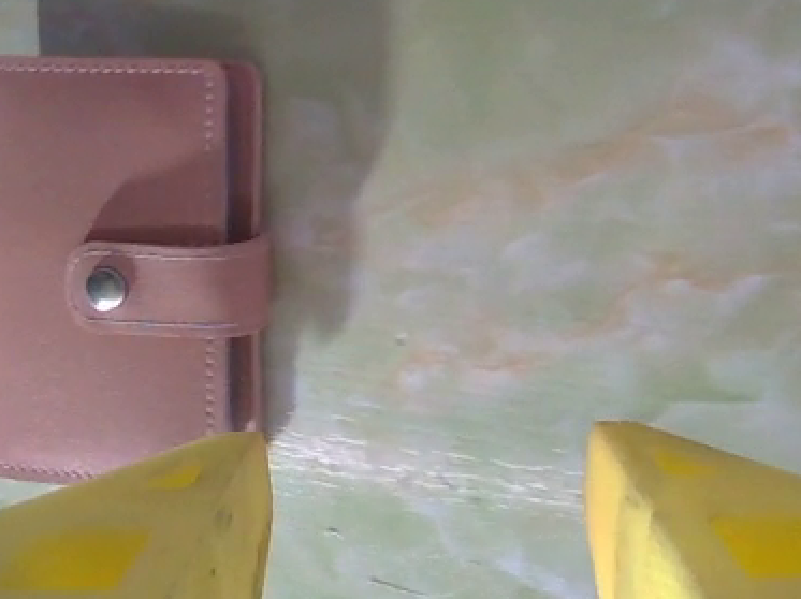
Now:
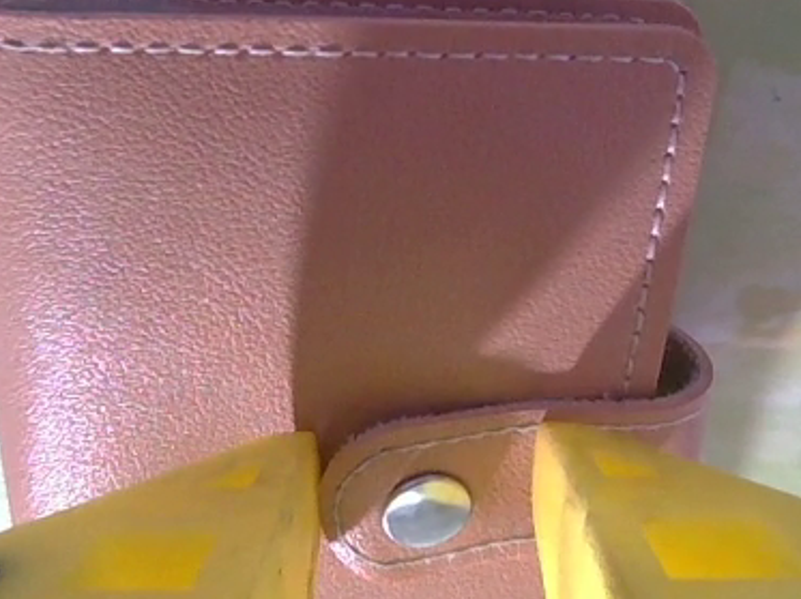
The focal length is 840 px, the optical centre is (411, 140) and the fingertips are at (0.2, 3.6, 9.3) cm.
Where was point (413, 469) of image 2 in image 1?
[98, 265]
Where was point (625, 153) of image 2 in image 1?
[188, 112]
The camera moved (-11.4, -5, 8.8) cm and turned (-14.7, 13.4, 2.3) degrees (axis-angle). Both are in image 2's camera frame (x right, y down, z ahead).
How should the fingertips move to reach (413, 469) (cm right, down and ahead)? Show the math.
In image 1: (98, 265)
Lens distortion: small
Corrected for the turn = (98, 265) rotated by (14.7, -13.4, -2.3) degrees = (-147, 68)
Disparity in x = -147 - 413 = -560 px
Pixels from centre = -147 - 411 = -558 px
Depth = (focal length * move right - pixels from centre * move ahead) / disparity = (840 * (-11.4) - (-558) * 8.8) / (-560) = (-9576 - (-4910.4)) / (-560) = -4665.6 / (-560) = 8.3 cm
Right of the camera = (x - centre x) * depth / focal length = (413 - 411) * 8.3 / 840 = 0.0 cm
Down from the camera = (y - centre y) * depth / focal length = (469 - 140) * 8.3 / 840 = 3.3 cm
From the fingertips = (right, down, depth) - fingertips = (0.0, 3.3, 8.3) - (0.2, 3.6, 9.3) = (-0.2, -0.3, -1.0) cm
Between the fingers? yes
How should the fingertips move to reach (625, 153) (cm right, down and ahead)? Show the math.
In image 1: (188, 112)
Lens distortion: small
Corrected for the turn = (188, 112) rotated by (14.7, -13.4, -2.3) degrees = (-63, -111)
Disparity in x = -63 - 625 = -688 px
Pixels from centre = -63 - 411 = -474 px
Depth = (focal length * move right - pixels from centre * move ahead) / disparity = (840 * (-11.4) - (-474) * 8.8) / (-688) = (-9576 - (-4171.2)) / (-688) = -5404.8 / (-688) = 7.9 cm
Right of the camera = (x - centre x) * depth / focal length = (625 - 411) * 7.9 / 840 = 2.0 cm
Down from the camera = (y - centre y) * depth / focal length = (153 - 140) * 7.9 / 840 = 0.1 cm
From the fingertips = (right, down, depth) - fingertips = (2.0, 0.1, 7.9) - (0.2, 3.6, 9.3) = (1.8, -3.5, -1.4) cm
Between the fingers? no
